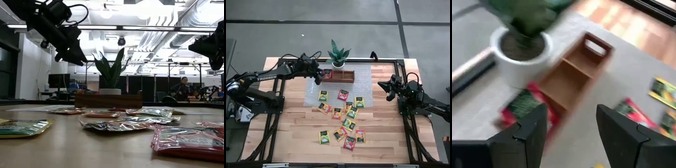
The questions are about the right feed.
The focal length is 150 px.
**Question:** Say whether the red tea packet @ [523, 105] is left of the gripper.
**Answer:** Yes.

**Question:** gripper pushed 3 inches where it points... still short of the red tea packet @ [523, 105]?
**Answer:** Yes.

